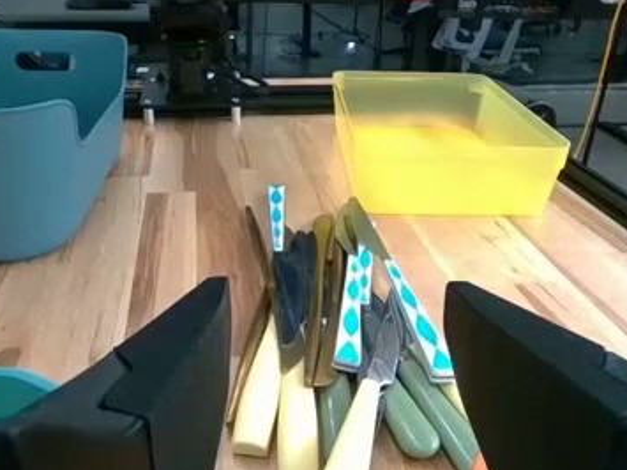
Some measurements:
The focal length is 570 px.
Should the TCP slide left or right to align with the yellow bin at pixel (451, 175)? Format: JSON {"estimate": "right"}
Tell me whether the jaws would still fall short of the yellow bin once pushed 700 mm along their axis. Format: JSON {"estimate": false}
